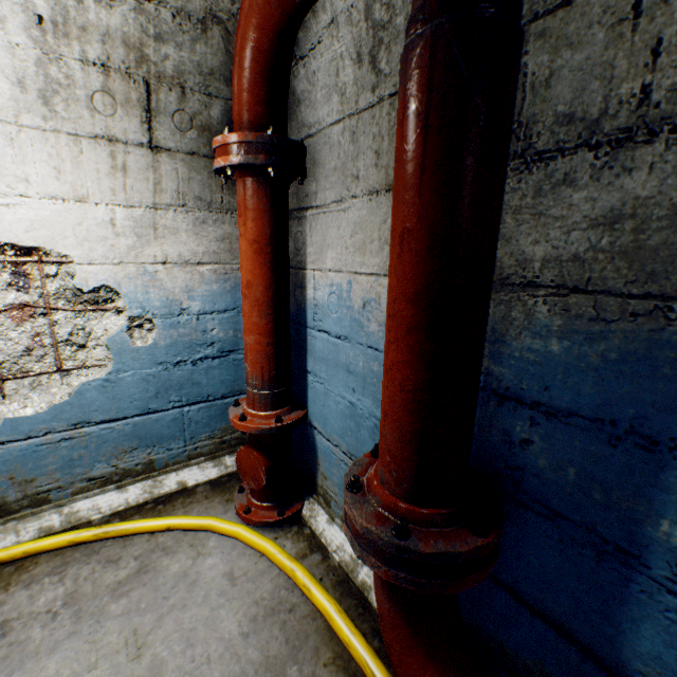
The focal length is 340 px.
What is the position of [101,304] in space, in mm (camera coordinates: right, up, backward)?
(-1406, 204, -2004)

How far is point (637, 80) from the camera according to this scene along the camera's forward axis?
725 mm

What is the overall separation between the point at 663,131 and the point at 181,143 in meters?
2.24

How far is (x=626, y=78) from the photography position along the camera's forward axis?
2.42 feet

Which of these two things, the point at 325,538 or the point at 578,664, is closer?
the point at 578,664

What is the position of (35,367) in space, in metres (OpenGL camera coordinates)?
(-1.69, -0.16, -1.89)

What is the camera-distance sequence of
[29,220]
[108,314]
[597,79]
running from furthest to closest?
[108,314] → [29,220] → [597,79]

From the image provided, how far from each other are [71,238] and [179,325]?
74cm

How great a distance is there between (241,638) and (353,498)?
110 centimetres

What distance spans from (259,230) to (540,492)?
1630 mm

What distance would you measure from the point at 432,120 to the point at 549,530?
1.15 meters

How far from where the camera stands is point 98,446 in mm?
2152

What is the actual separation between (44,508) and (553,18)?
10.4 feet

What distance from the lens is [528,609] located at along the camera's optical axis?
1.08 metres

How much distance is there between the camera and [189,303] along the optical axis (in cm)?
229

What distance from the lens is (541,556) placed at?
3.37 feet

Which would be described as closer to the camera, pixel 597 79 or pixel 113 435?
pixel 597 79

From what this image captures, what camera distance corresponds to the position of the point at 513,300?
1.00 metres

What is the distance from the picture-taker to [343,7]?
1.29m

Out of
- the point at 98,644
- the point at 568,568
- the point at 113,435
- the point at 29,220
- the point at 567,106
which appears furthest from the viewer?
the point at 113,435

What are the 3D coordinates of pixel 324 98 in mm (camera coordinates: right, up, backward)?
(-66, 1109, -1566)

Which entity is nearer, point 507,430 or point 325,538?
point 507,430

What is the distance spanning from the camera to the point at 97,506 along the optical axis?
2168 mm
